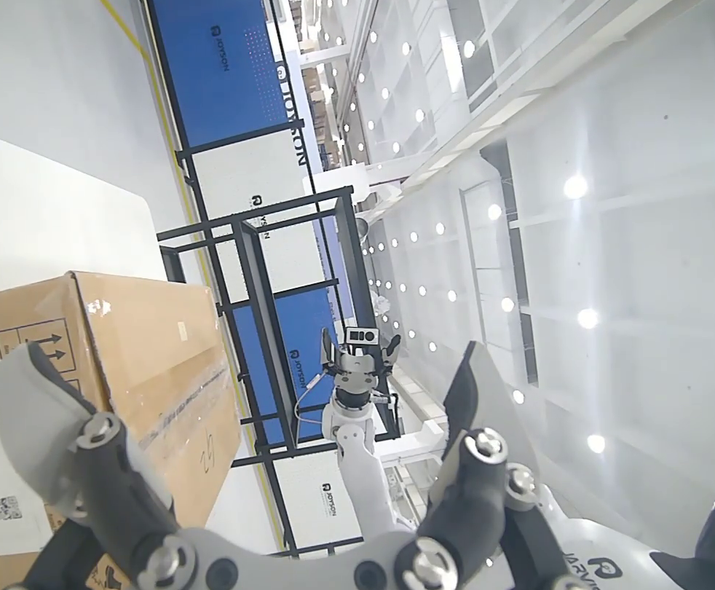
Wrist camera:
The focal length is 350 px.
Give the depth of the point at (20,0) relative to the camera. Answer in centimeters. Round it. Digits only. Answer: 124
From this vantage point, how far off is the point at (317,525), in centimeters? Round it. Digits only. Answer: 328
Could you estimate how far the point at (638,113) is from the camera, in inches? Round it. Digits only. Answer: 138
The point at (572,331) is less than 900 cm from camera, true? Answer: Yes
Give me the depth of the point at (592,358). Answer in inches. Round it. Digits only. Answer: 172
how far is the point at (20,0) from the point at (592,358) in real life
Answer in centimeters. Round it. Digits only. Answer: 556
